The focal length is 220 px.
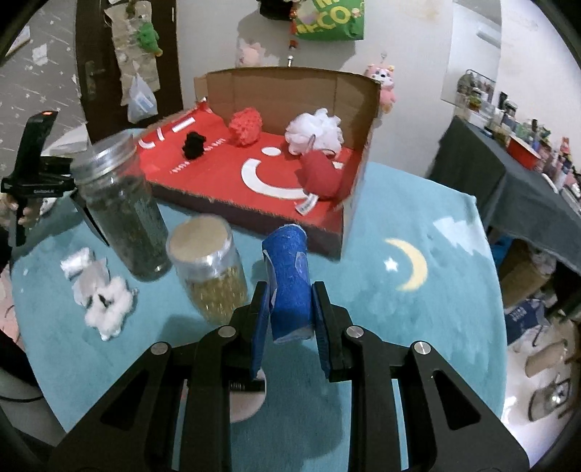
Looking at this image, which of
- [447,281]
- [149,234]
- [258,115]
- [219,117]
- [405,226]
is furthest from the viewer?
[219,117]

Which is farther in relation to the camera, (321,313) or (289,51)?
(289,51)

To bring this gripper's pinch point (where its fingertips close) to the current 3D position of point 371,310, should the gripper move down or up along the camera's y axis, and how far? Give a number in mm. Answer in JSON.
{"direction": "down", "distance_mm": 28}

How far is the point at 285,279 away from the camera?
118 millimetres

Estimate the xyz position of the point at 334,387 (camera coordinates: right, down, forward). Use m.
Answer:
(0.031, 0.106, 0.124)

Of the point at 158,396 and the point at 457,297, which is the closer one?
the point at 158,396

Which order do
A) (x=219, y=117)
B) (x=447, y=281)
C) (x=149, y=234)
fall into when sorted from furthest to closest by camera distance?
1. (x=219, y=117)
2. (x=447, y=281)
3. (x=149, y=234)

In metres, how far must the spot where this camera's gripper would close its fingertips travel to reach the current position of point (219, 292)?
0.04

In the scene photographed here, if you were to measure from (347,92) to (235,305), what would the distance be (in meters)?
0.35

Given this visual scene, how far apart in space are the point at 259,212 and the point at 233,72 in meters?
0.35

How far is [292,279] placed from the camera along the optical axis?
11.7 cm

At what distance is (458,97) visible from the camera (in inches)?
28.84

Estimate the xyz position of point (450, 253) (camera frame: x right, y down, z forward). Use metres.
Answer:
(0.189, 0.025, 0.211)

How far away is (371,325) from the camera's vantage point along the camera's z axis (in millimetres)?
158

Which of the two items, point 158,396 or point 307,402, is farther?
point 307,402

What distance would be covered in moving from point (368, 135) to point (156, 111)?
1.42m

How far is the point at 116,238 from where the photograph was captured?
5.50 inches

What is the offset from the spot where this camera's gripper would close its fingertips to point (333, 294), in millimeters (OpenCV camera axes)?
(36, 16, 51)

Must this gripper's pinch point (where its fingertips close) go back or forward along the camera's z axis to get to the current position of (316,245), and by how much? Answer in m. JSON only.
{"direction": "forward", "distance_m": 0.069}

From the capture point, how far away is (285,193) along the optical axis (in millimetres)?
273

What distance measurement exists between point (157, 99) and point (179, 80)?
0.26 meters

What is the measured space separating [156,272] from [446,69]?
1319mm

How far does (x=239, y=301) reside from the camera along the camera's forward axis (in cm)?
15.0

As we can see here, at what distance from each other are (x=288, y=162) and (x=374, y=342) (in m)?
0.30

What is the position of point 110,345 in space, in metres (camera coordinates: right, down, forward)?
(-0.153, 0.098, 0.129)

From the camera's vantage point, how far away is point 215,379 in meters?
0.05

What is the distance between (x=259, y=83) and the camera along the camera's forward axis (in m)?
0.35
